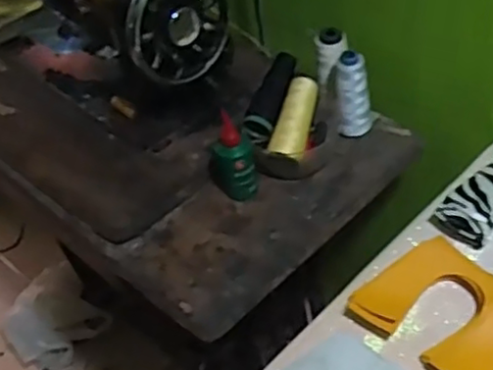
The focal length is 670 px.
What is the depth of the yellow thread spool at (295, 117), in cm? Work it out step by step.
Edge pixels: (311, 77), (285, 156)
Real span: about 10.2 cm
Apparent span = sqrt((311 - 285)^2 + (156 - 77)^2) = 83 px
Depth = focal length * real span / apparent span = 670 * 10.2 / 83 = 82.3 cm
